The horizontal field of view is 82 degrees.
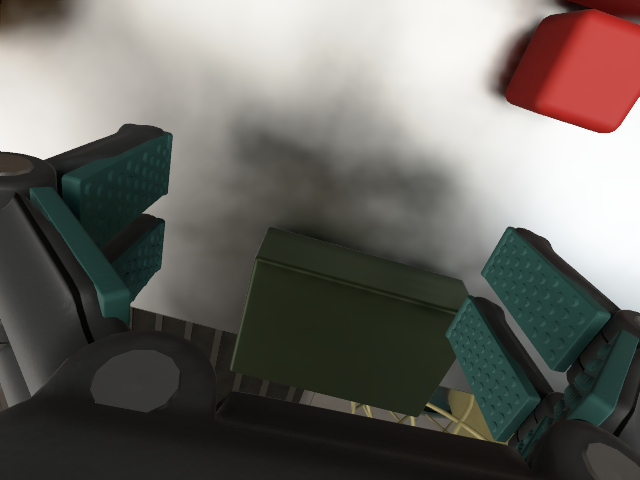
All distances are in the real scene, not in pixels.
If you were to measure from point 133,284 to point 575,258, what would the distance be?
0.187 metres

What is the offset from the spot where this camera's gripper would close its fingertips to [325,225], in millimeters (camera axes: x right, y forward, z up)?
(0, 43, 9)

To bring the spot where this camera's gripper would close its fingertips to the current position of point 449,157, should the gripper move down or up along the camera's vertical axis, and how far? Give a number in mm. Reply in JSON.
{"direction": "up", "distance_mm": 37}

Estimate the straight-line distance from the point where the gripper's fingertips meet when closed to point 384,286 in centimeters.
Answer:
4.0

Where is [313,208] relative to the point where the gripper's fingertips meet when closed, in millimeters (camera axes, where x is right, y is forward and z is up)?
(-6, 40, 17)

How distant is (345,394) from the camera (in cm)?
18.2

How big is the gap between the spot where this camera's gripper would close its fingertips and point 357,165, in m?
0.047

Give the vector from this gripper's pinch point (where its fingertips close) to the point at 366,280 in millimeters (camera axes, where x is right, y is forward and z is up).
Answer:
(17, 26, -15)

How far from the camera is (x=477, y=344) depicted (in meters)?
0.125

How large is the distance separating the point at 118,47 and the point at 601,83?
0.169 metres

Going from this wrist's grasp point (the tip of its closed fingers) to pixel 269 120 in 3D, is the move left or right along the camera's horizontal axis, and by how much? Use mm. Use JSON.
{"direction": "left", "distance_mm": 24}

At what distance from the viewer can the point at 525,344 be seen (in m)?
0.198

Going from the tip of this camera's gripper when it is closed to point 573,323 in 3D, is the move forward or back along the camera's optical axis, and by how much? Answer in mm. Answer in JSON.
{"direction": "back", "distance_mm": 39}

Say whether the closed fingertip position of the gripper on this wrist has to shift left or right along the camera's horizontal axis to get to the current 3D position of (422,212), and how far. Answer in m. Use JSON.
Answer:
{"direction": "right", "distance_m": 0.044}

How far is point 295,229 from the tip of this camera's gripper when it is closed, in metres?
0.048

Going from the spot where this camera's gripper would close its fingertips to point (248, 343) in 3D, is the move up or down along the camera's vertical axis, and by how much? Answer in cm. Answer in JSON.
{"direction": "down", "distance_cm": 4.6}

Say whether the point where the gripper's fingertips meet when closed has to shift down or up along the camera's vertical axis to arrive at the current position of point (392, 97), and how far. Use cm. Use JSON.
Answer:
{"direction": "up", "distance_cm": 5.9}

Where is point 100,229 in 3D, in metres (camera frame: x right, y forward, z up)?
(-0.050, 0.083, 0.002)

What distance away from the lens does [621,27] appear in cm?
10.4
